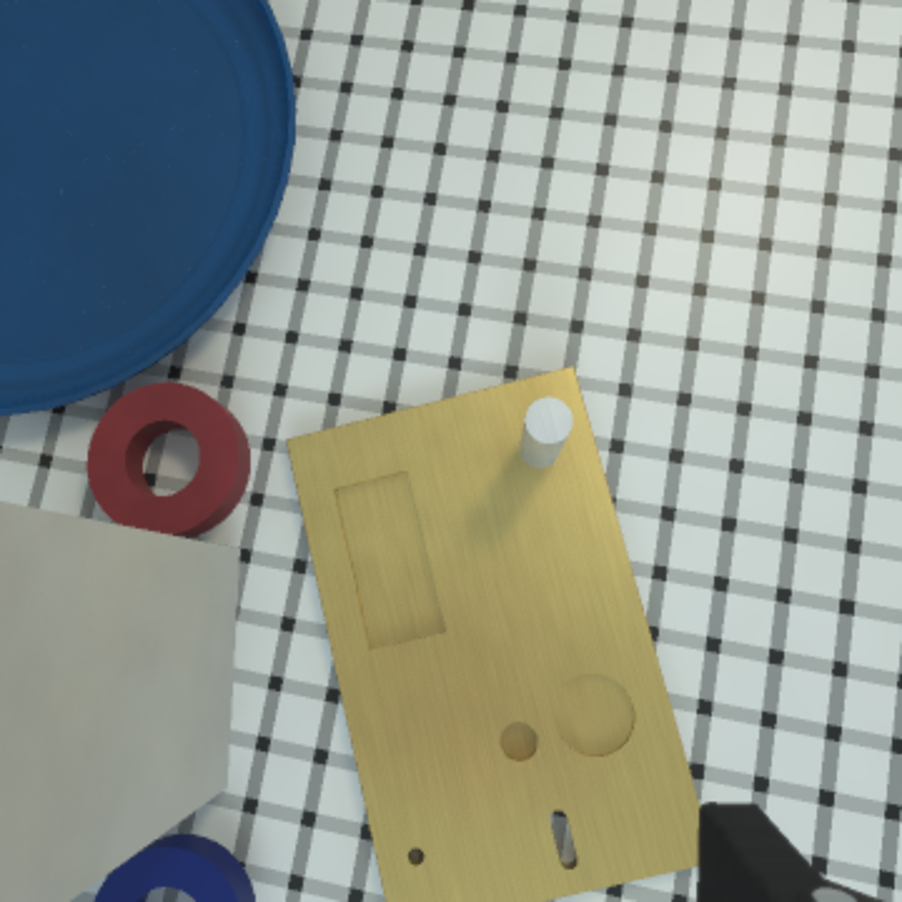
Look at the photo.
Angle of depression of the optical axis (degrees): 80 degrees
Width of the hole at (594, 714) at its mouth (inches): 1.2 in
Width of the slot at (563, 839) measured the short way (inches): 0.3 in
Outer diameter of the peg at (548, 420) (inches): 0.6 in
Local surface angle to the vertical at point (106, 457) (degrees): 90 degrees
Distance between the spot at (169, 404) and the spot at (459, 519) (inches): 5.1 in
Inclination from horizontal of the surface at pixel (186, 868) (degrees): 1 degree
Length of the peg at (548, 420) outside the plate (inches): 2.2 in
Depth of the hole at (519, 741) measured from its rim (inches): 0.3 in
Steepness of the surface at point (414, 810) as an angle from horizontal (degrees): 0 degrees
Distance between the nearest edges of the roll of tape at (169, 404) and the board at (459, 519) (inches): 0.7 in
